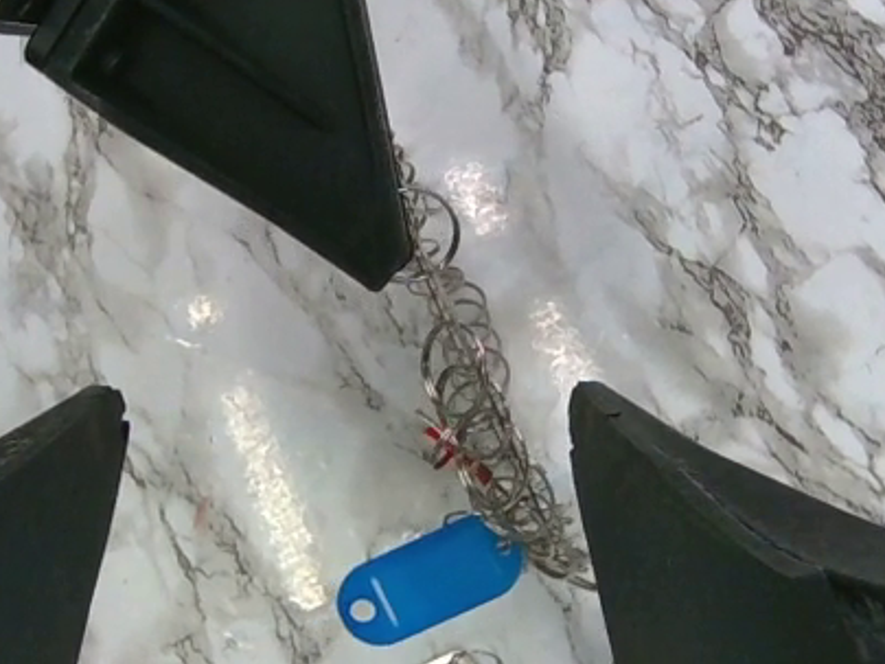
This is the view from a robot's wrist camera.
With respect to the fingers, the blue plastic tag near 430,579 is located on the right.
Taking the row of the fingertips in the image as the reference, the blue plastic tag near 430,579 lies below it.
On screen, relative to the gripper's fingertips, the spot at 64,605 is lower.
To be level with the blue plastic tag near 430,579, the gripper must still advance 3.7 centimetres.
